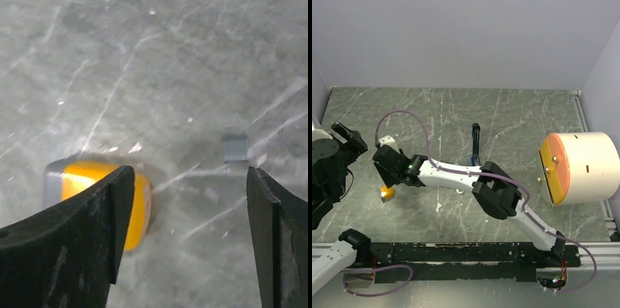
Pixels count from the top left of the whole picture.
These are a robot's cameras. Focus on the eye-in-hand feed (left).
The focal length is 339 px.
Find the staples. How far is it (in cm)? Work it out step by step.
Location: (234, 146)
Opposite edges: (222, 148), (249, 148)
Span in pixels = 249 - 222 = 27 px
Physical span ~ 1.4 cm
Depth = focal length * physical span / span in pixels = 339 * 1.4 / 27 = 17.6 cm
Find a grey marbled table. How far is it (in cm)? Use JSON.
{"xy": [302, 18], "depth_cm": 16.9}
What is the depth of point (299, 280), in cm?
6.8
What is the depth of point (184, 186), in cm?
18.4
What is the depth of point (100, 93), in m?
0.183
